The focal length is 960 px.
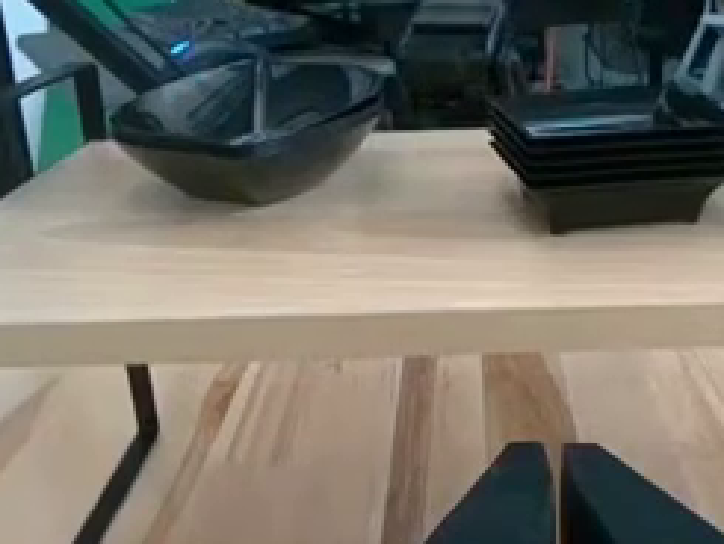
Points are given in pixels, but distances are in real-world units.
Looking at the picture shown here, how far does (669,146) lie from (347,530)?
22.4cm

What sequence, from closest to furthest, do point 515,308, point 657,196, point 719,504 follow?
point 515,308
point 657,196
point 719,504

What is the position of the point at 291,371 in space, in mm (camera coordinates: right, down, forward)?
(-39, 57, 550)

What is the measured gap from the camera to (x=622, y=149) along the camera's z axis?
0.261 m

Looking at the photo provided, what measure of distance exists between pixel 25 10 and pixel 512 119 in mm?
610

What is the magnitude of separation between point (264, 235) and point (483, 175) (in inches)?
3.38

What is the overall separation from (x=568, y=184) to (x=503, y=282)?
0.040 m

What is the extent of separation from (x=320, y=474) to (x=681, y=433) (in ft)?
0.568

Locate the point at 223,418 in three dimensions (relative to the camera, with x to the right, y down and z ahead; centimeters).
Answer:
(-7.1, 7.7, 50.5)

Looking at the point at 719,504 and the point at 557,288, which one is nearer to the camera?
the point at 557,288

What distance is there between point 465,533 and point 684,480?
1.192ft

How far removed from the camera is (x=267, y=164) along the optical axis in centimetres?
31.4

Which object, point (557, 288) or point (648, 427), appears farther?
point (648, 427)

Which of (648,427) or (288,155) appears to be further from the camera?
(648,427)

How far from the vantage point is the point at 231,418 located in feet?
1.655

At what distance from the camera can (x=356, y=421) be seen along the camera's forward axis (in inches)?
19.29

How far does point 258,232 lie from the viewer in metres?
0.292

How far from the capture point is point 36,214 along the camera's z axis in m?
0.327

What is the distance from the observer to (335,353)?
0.234 m

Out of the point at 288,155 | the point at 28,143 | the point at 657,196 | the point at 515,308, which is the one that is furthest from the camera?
the point at 28,143

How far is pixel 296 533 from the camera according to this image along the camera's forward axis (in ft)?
1.336

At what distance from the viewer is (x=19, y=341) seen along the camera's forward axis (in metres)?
0.243

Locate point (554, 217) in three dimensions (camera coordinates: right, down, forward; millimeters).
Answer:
(55, -15, 269)
